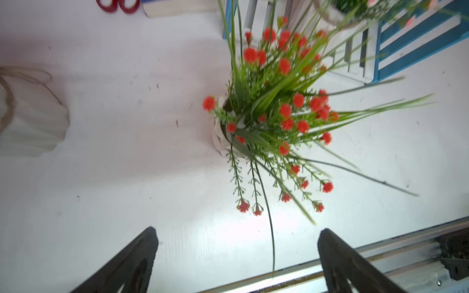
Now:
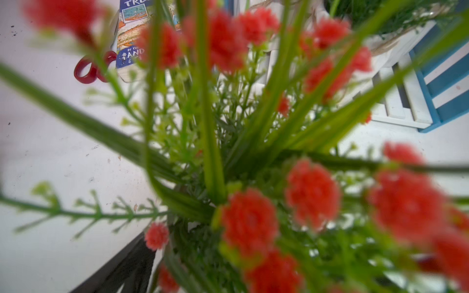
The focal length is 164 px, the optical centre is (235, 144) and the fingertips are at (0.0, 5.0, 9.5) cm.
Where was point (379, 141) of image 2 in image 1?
[338, 89]
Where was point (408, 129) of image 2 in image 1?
[358, 83]
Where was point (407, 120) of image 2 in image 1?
[358, 76]
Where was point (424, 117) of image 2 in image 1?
[369, 75]
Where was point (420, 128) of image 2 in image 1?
[365, 83]
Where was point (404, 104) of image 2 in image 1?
[361, 64]
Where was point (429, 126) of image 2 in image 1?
[370, 82]
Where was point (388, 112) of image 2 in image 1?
[348, 69]
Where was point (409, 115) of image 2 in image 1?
[361, 73]
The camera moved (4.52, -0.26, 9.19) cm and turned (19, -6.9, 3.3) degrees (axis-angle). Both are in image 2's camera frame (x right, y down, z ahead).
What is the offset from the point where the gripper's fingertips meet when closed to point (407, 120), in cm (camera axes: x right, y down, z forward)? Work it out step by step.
Match in image 1: (358, 76)
Lens distortion: small, but non-square pixels can throw off triangulation
Depth ≈ 19.9 cm
Right of the camera ≈ 21.0 cm
Down from the camera ≈ -2.7 cm
Offset = (right, down, depth) - fingertips = (21.0, -2.7, 19.9) - (0.0, 5.0, 9.5) = (21.0, -7.7, 10.4) cm
Between the fingers? no
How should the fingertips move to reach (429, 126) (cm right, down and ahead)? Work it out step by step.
Match in image 1: (370, 82)
Lens distortion: small
With the camera's turn undone = (370, 82) rotated by (-19, 6.9, -3.3) degrees = (392, 127)
Shift in x = 392 - 429 = -37 px
Pixels from centre = 392 - 235 = 157 px
Depth = (focal length * move right - pixels from centre * move ahead) / shift = (164 * 4.52 - 157 * 9.19) / (-37) = (741.28 - 1442.83) / (-37) = -701.55 / (-37) = 19.0 cm
Right of the camera ≈ 22.6 cm
Down from the camera ≈ -1.9 cm
Offset = (right, down, depth) - fingertips = (22.6, -1.9, 19.0) - (0.0, 5.0, 9.5) = (22.6, -6.9, 9.5) cm
Between the fingers? no
